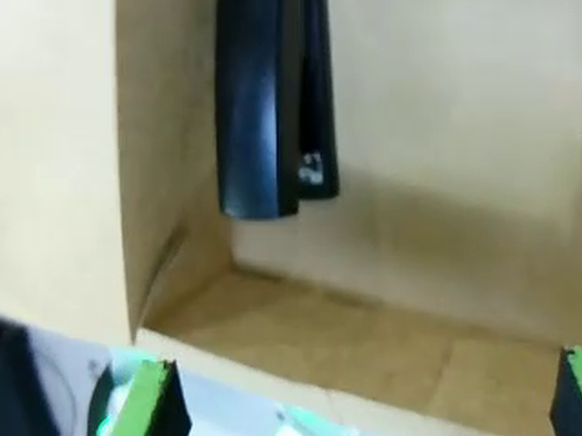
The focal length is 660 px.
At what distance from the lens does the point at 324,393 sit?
0.240 metres

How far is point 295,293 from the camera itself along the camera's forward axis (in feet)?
1.025

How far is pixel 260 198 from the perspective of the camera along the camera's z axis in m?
0.252

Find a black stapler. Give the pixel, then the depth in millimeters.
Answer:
[275,75], 240 millimeters

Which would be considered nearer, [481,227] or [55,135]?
[55,135]

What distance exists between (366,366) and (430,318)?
0.177 ft

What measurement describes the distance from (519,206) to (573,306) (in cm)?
5.2

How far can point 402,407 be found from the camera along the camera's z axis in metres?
0.230

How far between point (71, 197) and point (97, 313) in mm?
50

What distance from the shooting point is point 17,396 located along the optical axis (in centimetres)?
187.3

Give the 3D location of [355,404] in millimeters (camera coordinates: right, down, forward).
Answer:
(23, 69, 236)

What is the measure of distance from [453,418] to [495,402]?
0.023 m

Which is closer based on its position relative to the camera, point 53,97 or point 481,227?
point 53,97

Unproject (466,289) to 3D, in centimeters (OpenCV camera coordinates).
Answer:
(7.8, 3.2, 28.6)

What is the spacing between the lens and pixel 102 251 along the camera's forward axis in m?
0.249

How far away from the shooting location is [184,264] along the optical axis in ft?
0.949

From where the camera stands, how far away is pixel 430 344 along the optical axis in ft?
0.907

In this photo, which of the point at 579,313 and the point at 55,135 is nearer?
the point at 55,135
